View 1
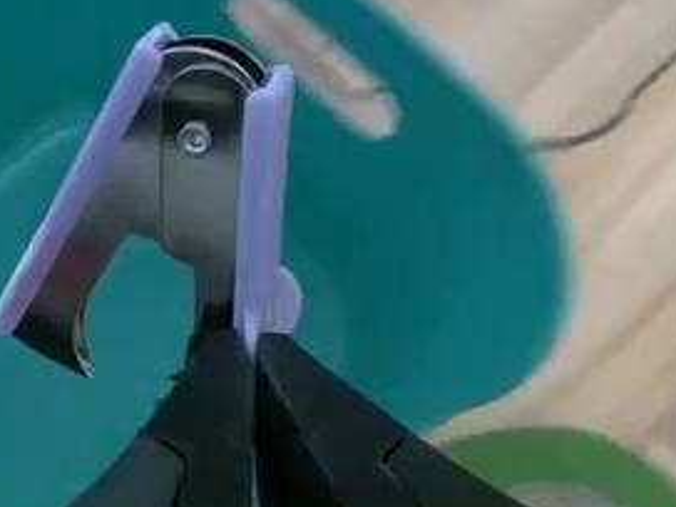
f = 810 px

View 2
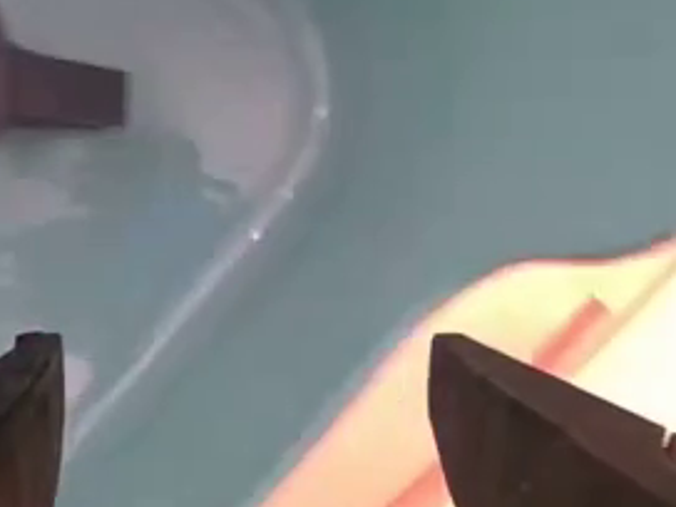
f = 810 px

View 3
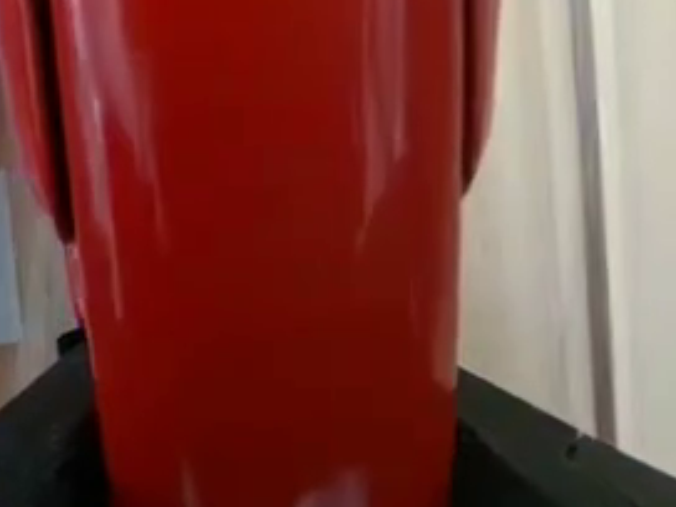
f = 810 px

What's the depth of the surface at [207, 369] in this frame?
About 0.067 meters from the camera.

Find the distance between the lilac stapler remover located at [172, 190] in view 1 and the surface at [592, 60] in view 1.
Approximately 0.293 meters.

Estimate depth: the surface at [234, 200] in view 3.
Close to 0.062 meters.

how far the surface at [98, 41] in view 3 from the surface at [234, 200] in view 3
Roughly 0.016 meters.

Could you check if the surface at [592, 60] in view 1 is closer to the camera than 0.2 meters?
no

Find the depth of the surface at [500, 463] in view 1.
Close to 0.269 meters.

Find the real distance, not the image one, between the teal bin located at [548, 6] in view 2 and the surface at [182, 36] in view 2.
It's about 0.093 meters.

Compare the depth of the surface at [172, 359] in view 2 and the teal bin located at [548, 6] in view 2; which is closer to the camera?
The teal bin located at [548, 6] in view 2 is closest.

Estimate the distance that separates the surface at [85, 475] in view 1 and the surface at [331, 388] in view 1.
0.200 meters

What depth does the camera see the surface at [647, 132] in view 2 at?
About 0.104 meters from the camera.

